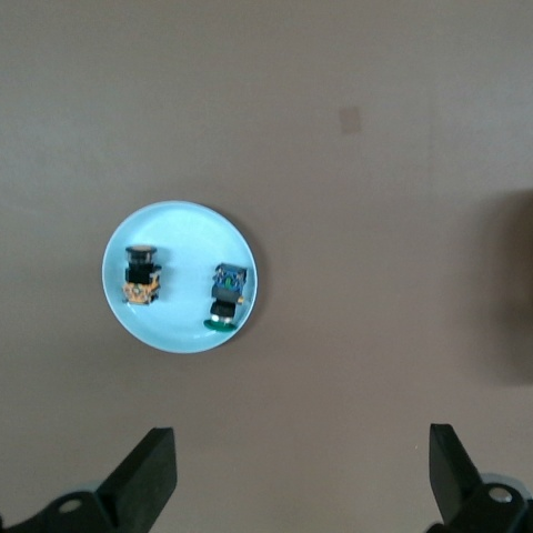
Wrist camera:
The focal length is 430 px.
the blue-and-green switch near x=228, y=294 vertical misalignment, end effector frame (inches): up 0.2
the blue-and-green switch near x=228, y=294 left-right relation to gripper: left
the orange switch near x=141, y=277 depth along approach from the fingertips (inches): 13.2
